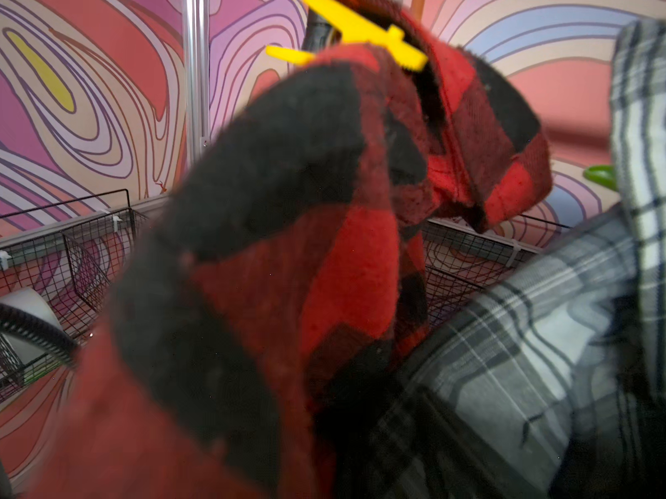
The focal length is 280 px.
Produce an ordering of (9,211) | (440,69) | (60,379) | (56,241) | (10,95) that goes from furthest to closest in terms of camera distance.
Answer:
(60,379)
(56,241)
(9,211)
(10,95)
(440,69)

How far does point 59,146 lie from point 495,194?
1.815 feet

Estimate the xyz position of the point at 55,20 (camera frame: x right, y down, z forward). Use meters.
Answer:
(-0.375, -0.289, 0.329)

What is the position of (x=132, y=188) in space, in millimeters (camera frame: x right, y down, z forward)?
(-392, -110, 497)

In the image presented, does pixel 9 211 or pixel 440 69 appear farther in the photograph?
pixel 9 211

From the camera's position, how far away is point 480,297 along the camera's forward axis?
0.10 metres

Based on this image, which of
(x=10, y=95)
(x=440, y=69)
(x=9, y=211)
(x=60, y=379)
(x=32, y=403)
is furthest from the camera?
(x=60, y=379)

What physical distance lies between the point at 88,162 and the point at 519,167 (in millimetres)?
570

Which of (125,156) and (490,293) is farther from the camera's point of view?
(125,156)

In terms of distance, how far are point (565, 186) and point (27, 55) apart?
29.61 inches

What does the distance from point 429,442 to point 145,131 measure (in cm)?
62.1

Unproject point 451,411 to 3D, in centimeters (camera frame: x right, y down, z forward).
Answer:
(3.4, 4.5, 8.8)

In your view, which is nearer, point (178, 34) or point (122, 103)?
point (122, 103)

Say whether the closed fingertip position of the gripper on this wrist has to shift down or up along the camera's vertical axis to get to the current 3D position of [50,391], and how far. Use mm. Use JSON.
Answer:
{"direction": "down", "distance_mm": 196}

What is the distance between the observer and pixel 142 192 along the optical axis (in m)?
0.52

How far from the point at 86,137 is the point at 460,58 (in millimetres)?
543

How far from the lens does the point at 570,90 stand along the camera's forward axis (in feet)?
1.37

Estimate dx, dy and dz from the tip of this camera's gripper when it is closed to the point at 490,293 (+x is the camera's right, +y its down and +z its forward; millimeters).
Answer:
(65, -36, 10)

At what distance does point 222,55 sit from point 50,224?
0.42 meters

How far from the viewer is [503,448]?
0.303 ft

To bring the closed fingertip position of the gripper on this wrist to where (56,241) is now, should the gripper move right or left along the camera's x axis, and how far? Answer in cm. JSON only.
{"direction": "left", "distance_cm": 41.6}

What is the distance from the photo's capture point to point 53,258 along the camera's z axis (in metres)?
0.38

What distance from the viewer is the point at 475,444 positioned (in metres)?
0.08

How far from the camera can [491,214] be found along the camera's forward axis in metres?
0.12

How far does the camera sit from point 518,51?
41.9cm

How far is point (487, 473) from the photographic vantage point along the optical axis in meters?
0.07

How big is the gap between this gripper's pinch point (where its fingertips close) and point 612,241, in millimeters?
115
